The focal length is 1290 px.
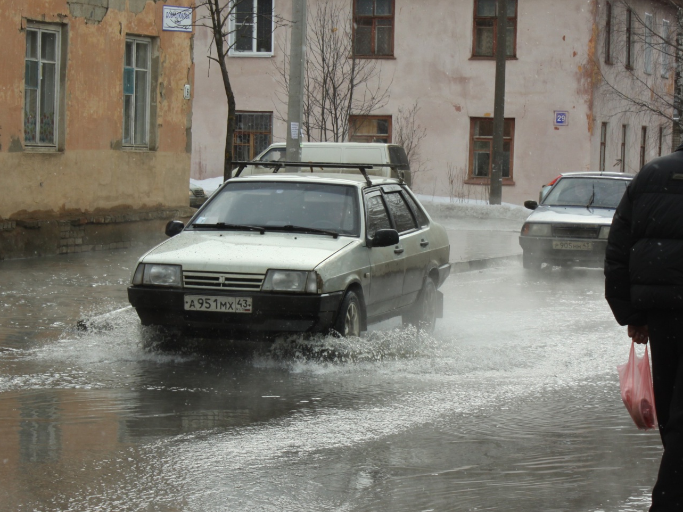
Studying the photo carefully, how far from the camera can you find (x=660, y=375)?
4809 millimetres

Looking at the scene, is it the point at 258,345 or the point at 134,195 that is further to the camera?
the point at 134,195

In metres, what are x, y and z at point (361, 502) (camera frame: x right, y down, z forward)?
(0.09, 1.12, 5.87)

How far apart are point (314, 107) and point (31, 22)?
17.7 m

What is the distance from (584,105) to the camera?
121 feet

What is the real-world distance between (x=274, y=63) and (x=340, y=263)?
30250 mm

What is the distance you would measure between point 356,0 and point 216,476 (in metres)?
33.7

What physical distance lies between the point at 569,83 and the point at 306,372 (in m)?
28.8

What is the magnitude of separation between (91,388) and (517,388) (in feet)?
9.74

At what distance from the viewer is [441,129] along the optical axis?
38.4m

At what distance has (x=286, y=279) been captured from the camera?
963 cm

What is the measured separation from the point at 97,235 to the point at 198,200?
5.04m

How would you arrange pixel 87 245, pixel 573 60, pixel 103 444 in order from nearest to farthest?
1. pixel 103 444
2. pixel 87 245
3. pixel 573 60

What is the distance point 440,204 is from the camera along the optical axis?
3278 centimetres

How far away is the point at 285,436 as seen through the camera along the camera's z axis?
24.0 ft

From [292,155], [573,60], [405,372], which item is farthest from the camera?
[573,60]

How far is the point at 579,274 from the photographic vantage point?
19398 mm

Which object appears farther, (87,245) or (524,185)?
(524,185)

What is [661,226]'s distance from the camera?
15.4 ft

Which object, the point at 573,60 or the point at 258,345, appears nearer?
the point at 258,345

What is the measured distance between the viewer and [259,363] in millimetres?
9961

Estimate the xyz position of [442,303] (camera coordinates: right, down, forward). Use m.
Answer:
(1.02, 0.48, 12.99)

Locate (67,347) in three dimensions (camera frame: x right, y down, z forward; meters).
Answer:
(-2.26, 0.76, 10.71)
